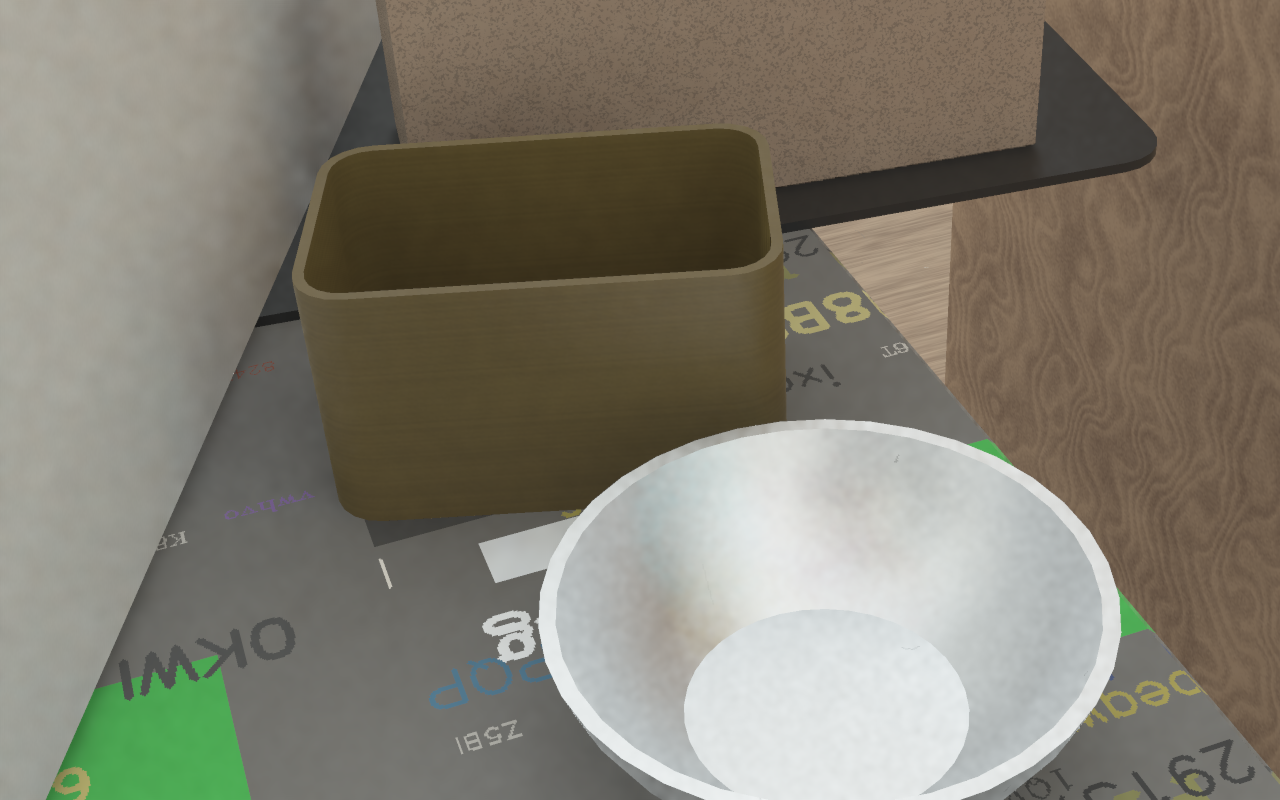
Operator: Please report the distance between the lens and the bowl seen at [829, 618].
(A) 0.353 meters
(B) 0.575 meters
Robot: A
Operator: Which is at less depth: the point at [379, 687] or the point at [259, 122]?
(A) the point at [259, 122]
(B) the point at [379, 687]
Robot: B
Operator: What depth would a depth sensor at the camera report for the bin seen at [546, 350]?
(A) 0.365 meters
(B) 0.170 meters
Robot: A
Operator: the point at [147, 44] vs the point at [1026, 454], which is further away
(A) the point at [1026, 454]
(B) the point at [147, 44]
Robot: A
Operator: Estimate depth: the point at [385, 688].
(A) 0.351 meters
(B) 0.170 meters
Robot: A
